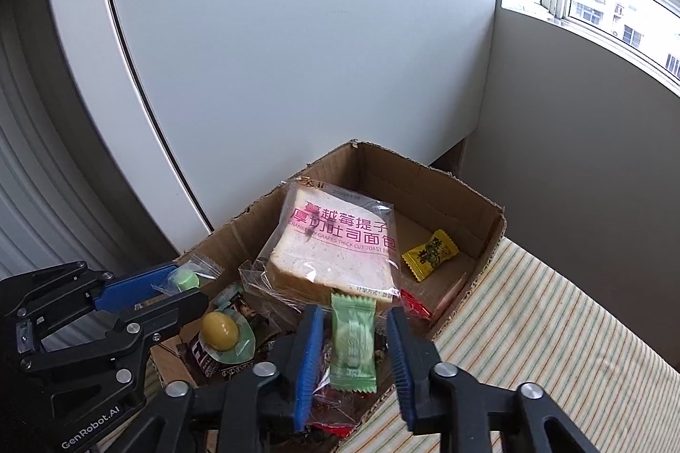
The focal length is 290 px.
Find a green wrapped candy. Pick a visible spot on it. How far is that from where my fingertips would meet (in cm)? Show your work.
Where the fingertips would meet: at (353, 320), depth ≈ 12.9 cm
Green wrapped candy: at (353, 344), depth ≈ 11.8 cm
Ahead = object depth − fingertip depth = 11.8 − 12.9 = -1.1 cm
Right of the fingertips ≈ 0.0 cm
Down from the fingertips ≈ 0.8 cm
Total distance = √(ahead² + right² + down²) = √((-1.1)² + 0.0² + 0.8²) = 1.4 cm
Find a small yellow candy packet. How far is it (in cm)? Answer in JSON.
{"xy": [430, 254], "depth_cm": 24.2}
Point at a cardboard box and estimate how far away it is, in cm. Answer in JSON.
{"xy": [473, 207], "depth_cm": 22.5}
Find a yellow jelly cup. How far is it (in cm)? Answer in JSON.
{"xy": [220, 326], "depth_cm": 18.2}
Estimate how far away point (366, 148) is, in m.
0.276
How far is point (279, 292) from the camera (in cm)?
15.7
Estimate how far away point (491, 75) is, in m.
0.509
